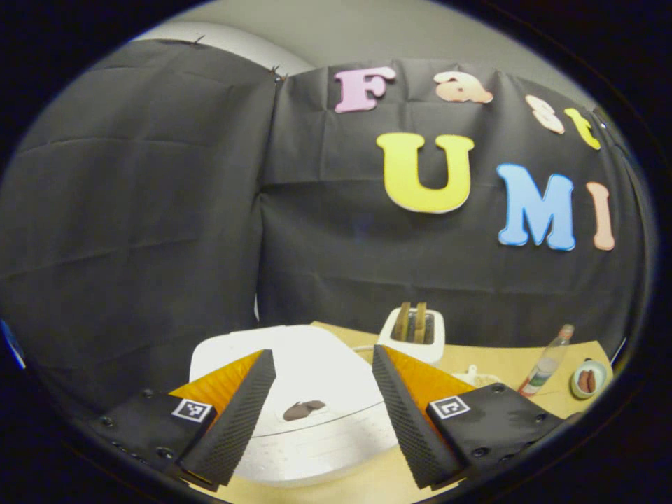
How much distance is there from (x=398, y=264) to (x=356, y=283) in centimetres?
17.9

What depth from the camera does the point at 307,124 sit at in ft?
2.968

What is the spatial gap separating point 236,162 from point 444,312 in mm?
1098

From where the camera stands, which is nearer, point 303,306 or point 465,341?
point 465,341

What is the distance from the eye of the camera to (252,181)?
96.2 centimetres

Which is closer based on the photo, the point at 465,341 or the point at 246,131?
the point at 465,341

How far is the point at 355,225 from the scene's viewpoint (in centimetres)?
81.5

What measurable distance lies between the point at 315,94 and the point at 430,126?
0.636 m

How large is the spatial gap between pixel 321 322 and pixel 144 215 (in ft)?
2.758

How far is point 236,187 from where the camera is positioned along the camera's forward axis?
0.887 metres

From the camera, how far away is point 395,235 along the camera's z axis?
75.7cm

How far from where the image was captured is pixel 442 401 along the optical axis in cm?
6.9

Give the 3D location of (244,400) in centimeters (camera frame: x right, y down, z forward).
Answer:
(-4.2, 8.1, 7.8)

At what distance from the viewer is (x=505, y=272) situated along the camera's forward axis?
58.9 centimetres

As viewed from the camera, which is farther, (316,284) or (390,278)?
(316,284)

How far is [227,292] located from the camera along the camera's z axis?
89.4cm

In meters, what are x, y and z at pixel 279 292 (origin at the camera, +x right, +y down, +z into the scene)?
(-0.255, 0.209, 0.980)
